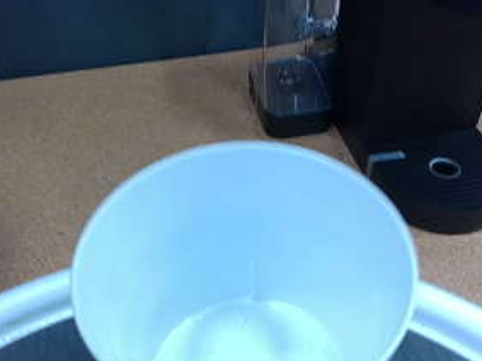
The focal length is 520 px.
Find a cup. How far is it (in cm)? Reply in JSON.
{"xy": [246, 275], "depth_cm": 17.1}
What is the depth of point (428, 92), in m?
0.481
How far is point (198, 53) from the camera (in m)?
0.718
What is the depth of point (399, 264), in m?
0.117
